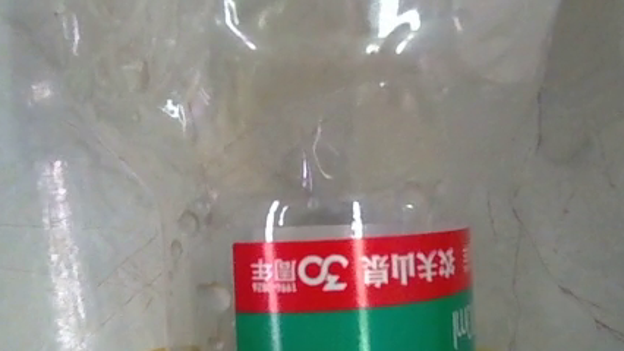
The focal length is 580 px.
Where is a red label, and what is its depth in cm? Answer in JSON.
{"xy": [374, 271], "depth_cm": 6.4}
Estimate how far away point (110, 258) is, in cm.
11.3
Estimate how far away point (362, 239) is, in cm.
6.4
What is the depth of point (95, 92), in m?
0.117
